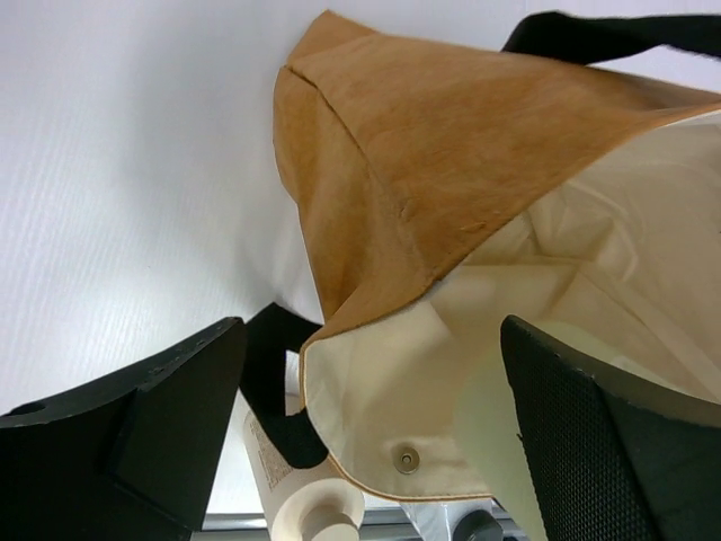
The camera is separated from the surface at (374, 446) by 23 cm.
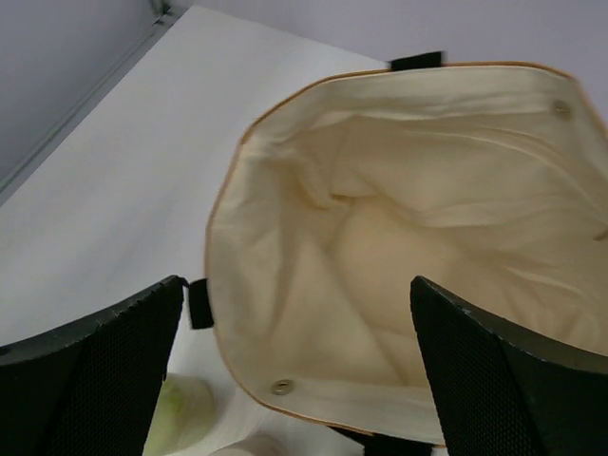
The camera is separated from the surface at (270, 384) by 25 cm.
